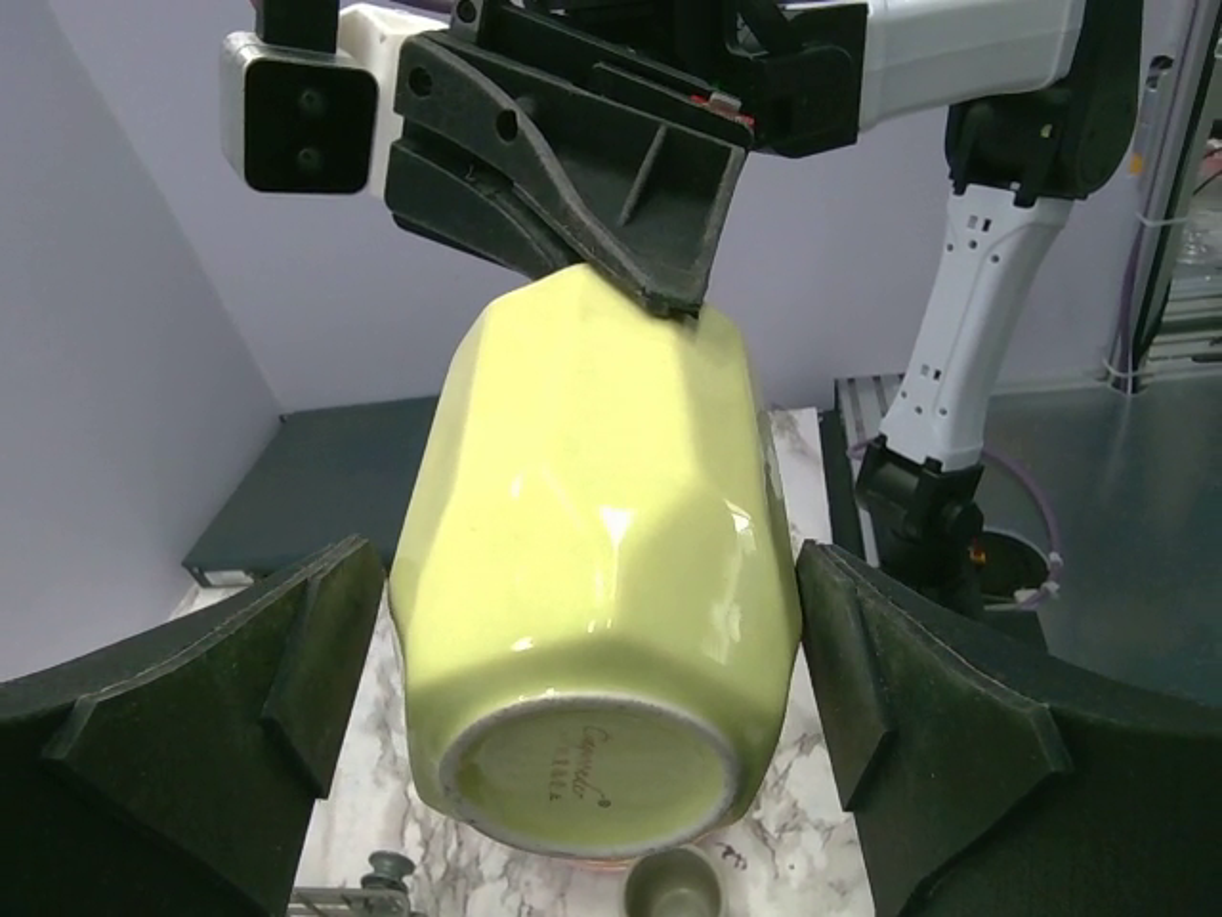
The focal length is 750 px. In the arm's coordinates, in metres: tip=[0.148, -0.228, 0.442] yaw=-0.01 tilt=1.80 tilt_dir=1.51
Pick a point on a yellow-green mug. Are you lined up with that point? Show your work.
Yellow-green mug: at (596, 597)
Where the gripper would land if it went straight down: (583, 562)
Error right in the picture: about 0.009 m
Error up in the picture: about -0.034 m
Picture right, in the arm's axes = (cos(yaw), sin(yaw)) = (cos(-0.01), sin(-0.01)) = (1.000, -0.010)
Picture up, in the arm's axes = (-sin(yaw), cos(yaw)) = (0.010, 1.000)
Move = error right * picture right + error up * picture up = 0.009 * (1.000, -0.010) + (-0.034) * (0.010, 1.000) = (0.009, -0.034) m
New position = tip + move = (0.148, -0.228) + (0.009, -0.034) = (0.157, -0.262) m
Length of the move = sqrt(0.009^2 + (-0.034)^2) = 0.035 m
Lined up (within 0.02 m)? 0.035 >= 0.02, so no
